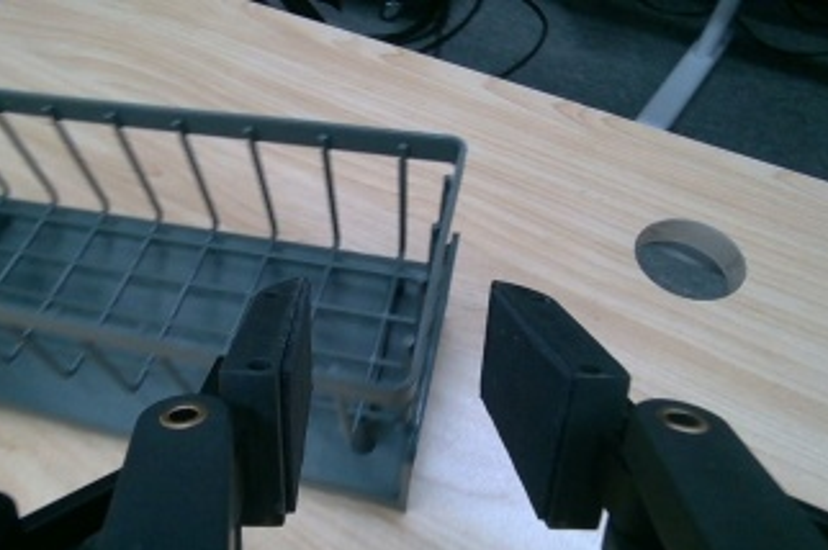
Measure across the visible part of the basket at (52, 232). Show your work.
Physical span ≈ 12.9 cm
Edges: (88, 425), (152, 107)
Span in the image = √((152 - 88)² + (425 - 107)²) = 324 px
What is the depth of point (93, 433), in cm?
24.0
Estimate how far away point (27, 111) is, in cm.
21.0
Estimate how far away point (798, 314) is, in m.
0.25
